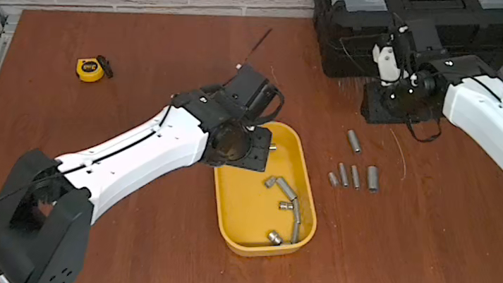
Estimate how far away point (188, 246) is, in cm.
89.0
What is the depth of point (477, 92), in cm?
59.9
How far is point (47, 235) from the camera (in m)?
0.47
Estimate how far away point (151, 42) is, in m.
1.19
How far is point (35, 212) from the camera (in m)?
0.53
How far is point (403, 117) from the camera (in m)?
0.78
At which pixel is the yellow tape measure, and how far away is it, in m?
(90, 70), 1.103 m
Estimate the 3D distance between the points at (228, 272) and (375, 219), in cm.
28.7
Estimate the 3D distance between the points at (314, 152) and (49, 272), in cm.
64.1
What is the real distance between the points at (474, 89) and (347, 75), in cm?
51.7
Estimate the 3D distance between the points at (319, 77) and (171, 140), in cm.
63.1
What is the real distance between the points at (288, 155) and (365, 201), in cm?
16.3
